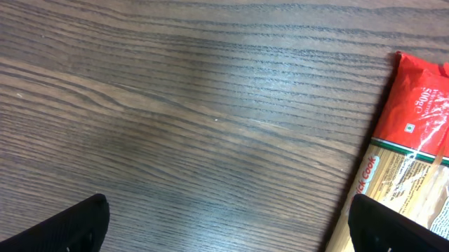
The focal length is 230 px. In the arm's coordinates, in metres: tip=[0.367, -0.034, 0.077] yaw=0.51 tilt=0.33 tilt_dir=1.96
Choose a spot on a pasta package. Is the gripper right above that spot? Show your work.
Pasta package: at (403, 173)
Going straight down, the gripper lands at: (220, 155)
Gap right in the picture ≈ 0.135 m
Gap up in the picture ≈ -0.009 m
Picture right, in the arm's axes = (cos(yaw), sin(yaw)) = (cos(0.51), sin(0.51)) = (0.873, 0.488)
Picture up, in the arm's axes = (-sin(yaw), cos(yaw)) = (-0.488, 0.873)
Move = gap right * picture right + gap up * picture up = 0.135 * (0.873, 0.488) + (-0.009) * (-0.488, 0.873) = (0.122, 0.058) m
Goal = tip + move = (0.367, -0.034) + (0.122, 0.058) = (0.489, 0.024) m
Length of the move = sqrt(0.122^2 + 0.058^2) = 0.135 m
Lined up (within 0.02 m)? 0.135 >= 0.02, so no
